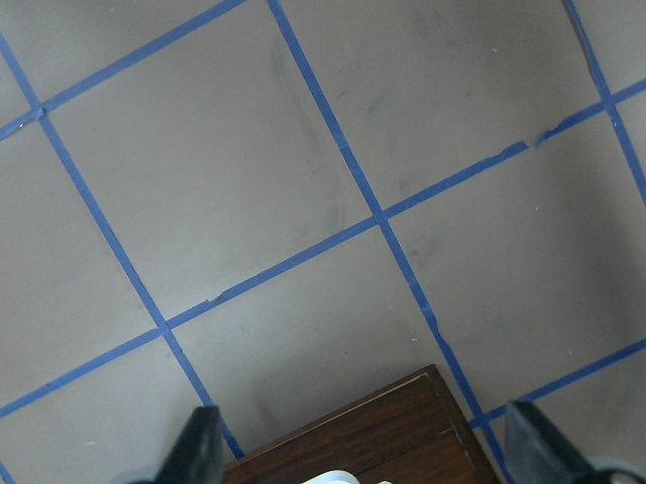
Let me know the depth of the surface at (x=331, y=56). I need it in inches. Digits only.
17.1
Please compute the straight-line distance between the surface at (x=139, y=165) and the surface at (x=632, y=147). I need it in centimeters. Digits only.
47.2
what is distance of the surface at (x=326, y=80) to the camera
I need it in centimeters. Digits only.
43.7
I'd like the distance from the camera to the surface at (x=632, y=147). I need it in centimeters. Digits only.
44.4
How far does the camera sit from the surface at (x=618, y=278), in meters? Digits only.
0.463
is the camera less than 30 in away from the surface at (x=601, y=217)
Yes.
